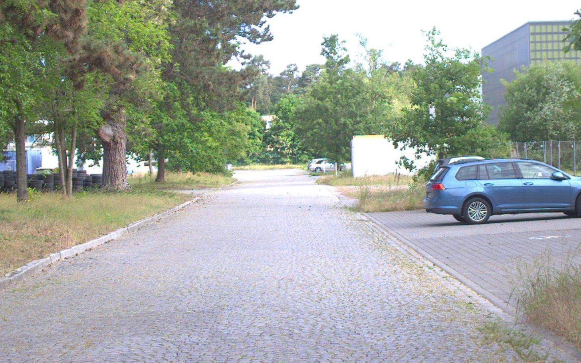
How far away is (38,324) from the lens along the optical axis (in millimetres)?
13159

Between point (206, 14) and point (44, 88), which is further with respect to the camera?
point (206, 14)

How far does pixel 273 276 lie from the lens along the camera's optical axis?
17683mm

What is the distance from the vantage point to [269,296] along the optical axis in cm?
1504

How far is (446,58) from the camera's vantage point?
4258cm

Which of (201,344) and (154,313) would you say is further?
(154,313)

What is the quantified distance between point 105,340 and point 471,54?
3291 centimetres

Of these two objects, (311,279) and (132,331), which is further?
(311,279)

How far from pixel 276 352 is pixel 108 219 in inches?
824

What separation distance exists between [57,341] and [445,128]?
3185cm

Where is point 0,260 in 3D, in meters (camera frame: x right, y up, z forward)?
(-4.17, -1.14, 19.69)

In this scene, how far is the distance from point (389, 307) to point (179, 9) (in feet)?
105

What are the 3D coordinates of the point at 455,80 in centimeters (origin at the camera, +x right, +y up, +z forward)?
(511, 313, 4256)

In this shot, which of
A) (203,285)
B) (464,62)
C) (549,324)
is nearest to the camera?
(549,324)

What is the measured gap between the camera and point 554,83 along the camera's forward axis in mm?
80111

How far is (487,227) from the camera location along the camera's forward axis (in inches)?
1165

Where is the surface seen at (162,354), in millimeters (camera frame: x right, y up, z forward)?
(-989, -1330, 10590)

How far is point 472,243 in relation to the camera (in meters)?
24.8

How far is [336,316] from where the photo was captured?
43.2ft

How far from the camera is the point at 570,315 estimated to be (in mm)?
12007

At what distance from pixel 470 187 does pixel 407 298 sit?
16569mm

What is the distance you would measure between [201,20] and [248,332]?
34.2m

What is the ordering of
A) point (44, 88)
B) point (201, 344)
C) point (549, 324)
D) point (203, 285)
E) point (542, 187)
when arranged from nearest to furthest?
point (201, 344)
point (549, 324)
point (203, 285)
point (542, 187)
point (44, 88)
